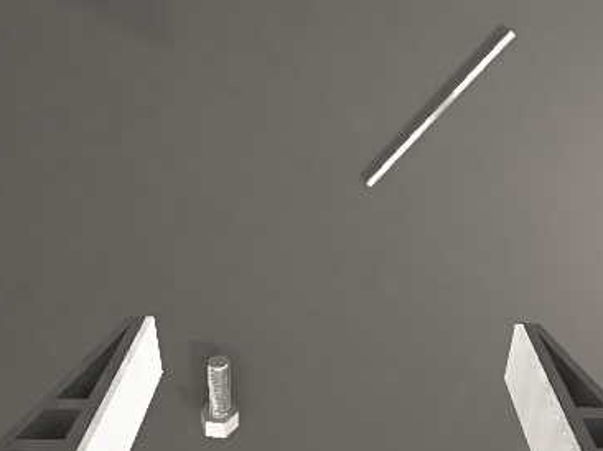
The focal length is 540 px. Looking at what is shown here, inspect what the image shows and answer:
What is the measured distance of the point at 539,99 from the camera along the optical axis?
194 mm

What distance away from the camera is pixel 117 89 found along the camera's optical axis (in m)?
0.21

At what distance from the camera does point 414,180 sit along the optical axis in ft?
0.70

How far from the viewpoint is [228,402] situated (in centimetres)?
26.3

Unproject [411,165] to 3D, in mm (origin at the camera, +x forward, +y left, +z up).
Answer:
(211, -44, 24)

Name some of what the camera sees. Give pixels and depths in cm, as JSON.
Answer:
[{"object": "bolt", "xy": [221, 400], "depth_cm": 26.0}]

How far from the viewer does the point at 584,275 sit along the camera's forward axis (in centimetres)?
22.2

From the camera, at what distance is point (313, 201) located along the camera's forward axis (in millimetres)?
223

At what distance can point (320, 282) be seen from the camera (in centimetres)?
23.9

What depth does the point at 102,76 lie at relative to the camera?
0.694 feet

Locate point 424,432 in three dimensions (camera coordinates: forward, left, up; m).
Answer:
(0.270, -0.061, -0.103)

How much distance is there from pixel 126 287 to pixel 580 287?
0.658 ft

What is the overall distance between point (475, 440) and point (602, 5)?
8.10 inches
